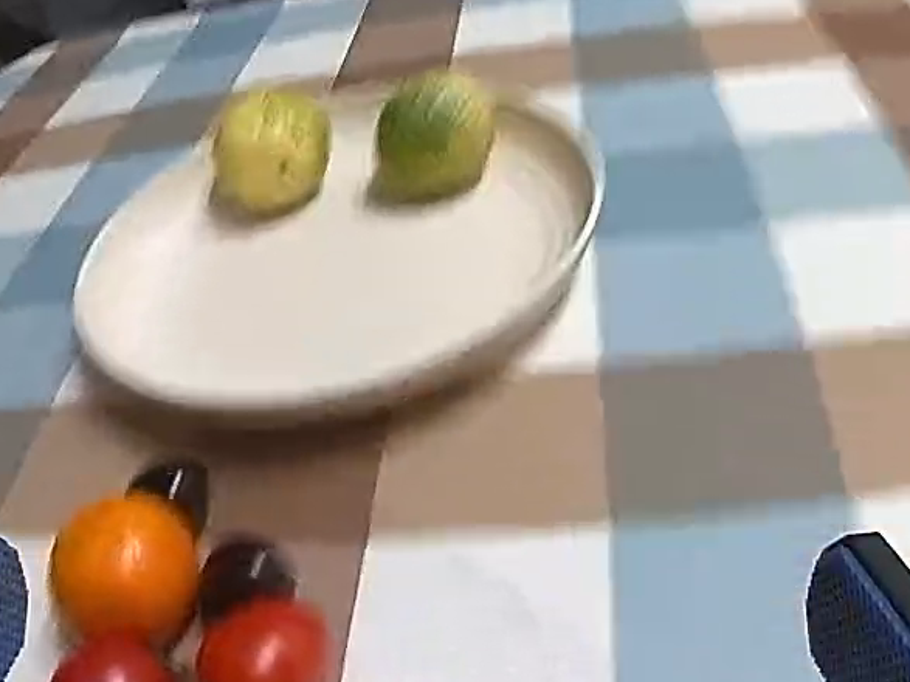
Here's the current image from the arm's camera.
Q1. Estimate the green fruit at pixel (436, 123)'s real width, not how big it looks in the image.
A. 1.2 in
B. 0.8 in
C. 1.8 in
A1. C.

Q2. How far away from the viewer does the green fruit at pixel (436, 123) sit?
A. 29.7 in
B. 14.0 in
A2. B.

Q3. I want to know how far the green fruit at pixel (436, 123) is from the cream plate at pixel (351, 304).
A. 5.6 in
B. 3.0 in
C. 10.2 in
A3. B.

